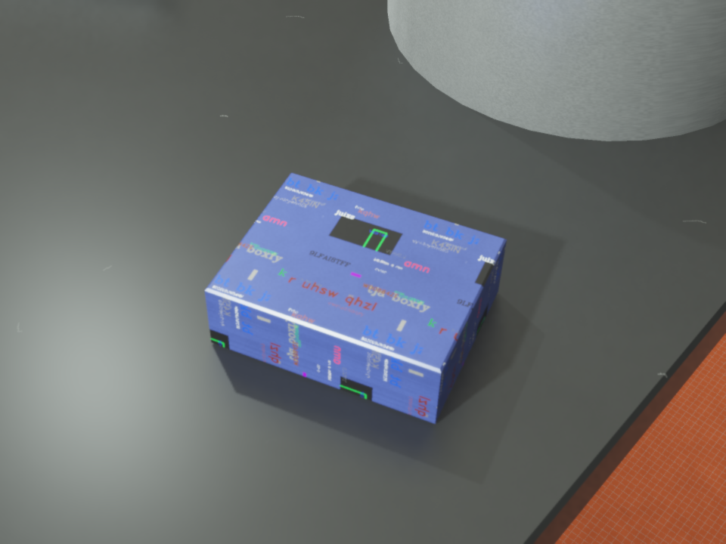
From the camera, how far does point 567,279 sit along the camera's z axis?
0.416 metres

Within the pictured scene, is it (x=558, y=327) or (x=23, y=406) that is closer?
(x=23, y=406)

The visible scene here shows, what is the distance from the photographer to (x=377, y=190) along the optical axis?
1.473 ft

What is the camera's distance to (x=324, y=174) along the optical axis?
455 millimetres

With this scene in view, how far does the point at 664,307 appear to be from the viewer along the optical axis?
0.407 m

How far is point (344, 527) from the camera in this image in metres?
0.340

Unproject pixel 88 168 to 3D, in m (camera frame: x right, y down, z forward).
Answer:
(-0.115, -0.044, 0.455)

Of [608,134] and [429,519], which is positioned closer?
[429,519]

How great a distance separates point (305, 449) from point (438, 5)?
0.211 m

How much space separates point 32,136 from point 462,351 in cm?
21.8

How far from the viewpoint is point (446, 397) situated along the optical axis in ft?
1.225

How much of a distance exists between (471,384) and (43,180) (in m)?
0.199

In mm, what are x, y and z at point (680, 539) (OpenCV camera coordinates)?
(366, 309, 1249)

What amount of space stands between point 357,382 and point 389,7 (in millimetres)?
227

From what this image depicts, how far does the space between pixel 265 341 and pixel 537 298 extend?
10.6 centimetres

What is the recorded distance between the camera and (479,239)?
38.9 cm

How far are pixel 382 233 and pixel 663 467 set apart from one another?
3.362 feet

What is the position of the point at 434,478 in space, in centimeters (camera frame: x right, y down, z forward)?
(2.3, 6.8, 35.3)

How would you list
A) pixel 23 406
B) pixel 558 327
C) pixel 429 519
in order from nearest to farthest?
1. pixel 429 519
2. pixel 23 406
3. pixel 558 327

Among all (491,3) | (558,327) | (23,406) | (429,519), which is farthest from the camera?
(491,3)

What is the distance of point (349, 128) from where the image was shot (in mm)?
476

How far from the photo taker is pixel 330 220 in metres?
0.394
